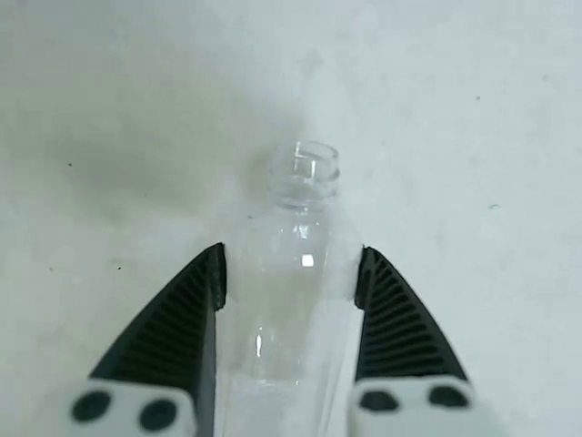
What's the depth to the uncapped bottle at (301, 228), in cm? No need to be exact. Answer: 14cm
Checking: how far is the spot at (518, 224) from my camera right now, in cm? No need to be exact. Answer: 14cm
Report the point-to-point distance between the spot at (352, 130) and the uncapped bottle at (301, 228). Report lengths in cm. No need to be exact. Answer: 4cm
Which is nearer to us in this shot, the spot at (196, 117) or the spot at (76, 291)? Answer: the spot at (196, 117)
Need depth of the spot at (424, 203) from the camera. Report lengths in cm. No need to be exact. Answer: 14cm
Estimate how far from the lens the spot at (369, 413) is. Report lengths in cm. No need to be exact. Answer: 7cm
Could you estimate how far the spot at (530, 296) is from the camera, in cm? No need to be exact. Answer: 15cm
